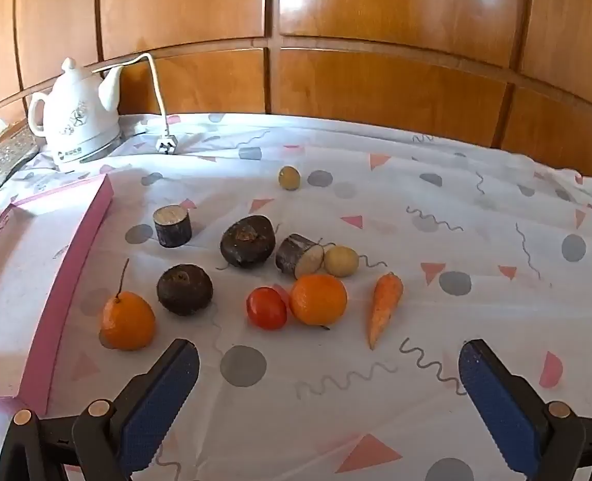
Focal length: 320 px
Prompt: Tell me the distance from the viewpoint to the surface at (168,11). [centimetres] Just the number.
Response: 41.5

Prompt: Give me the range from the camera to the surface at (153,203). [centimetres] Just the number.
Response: 34.0

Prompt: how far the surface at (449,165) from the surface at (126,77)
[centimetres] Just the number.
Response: 60.8

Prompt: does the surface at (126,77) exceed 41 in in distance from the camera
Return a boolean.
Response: False

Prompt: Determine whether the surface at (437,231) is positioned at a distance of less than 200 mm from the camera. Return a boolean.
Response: False

